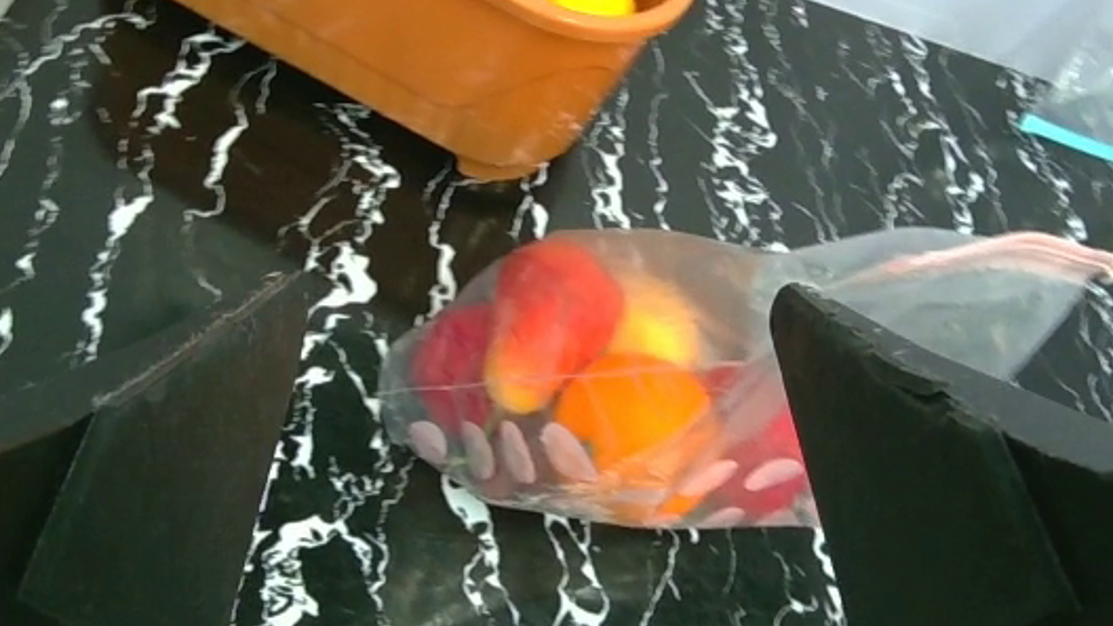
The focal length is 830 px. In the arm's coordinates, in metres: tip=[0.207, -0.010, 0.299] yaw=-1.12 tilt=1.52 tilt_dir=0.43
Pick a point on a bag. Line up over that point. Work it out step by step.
Bag: at (715, 357)
Going straight down, the gripper lands at: (335, 605)
Offset right in the image ≈ 0.121 m
Offset up in the image ≈ 0.074 m
Image right, in the arm's axes = (cos(yaw), sin(yaw)) = (cos(-1.12), sin(-1.12)) = (0.436, -0.900)
Image up, in the arm's axes = (-sin(yaw), cos(yaw)) = (0.900, 0.436)
Move = offset right × image right + offset up × image up = 0.121 × (0.436, -0.900) + 0.074 × (0.900, 0.436) = (0.119, -0.077) m
Target = tip + move = (0.207, -0.010) + (0.119, -0.077) = (0.326, -0.087) m
Distance to move = √(0.119² + (-0.077)²) = 0.142 m
Lined up before the move (within 0.02 m)? 0.142 ≥ 0.02, so no
